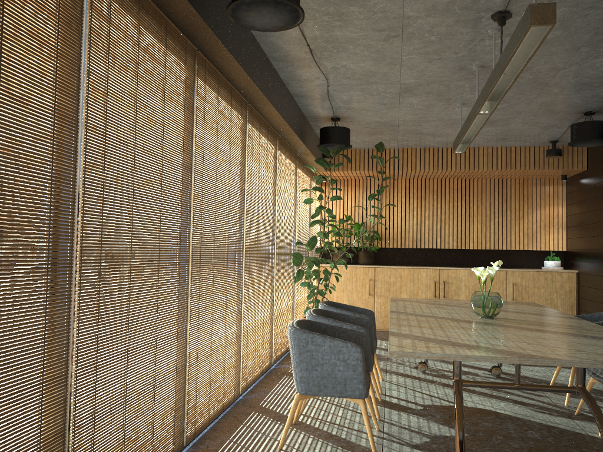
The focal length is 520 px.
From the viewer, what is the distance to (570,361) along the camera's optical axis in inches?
117

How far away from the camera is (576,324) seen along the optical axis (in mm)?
4574

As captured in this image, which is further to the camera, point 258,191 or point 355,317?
point 258,191

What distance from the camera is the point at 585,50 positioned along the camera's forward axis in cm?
500

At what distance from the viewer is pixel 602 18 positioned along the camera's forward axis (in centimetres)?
432

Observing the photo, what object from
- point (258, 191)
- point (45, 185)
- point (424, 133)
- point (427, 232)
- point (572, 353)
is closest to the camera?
point (45, 185)

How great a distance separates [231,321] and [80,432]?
8.07 ft

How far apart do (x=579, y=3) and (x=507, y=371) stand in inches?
182

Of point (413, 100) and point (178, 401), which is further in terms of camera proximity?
point (413, 100)

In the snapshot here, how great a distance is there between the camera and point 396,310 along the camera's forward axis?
5419 millimetres

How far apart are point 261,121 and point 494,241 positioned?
6436 mm

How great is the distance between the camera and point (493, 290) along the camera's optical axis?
9872 mm

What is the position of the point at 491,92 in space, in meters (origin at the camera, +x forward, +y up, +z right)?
(4.39, 1.12, 1.60)

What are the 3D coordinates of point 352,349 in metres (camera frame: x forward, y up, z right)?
(3.91, -0.92, 0.38)

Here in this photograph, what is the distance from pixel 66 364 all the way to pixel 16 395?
335 millimetres

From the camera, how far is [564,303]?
9.65 metres

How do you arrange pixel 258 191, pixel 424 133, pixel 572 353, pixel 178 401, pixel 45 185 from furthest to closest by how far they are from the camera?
pixel 424 133, pixel 258 191, pixel 178 401, pixel 572 353, pixel 45 185

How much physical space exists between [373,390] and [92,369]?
287 centimetres

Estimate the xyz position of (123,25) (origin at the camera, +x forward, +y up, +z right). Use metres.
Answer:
(2.96, 1.14, -1.01)

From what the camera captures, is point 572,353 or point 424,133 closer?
point 572,353

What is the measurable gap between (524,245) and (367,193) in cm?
329

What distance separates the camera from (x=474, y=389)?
5.89 m

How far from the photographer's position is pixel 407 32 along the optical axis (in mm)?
4659
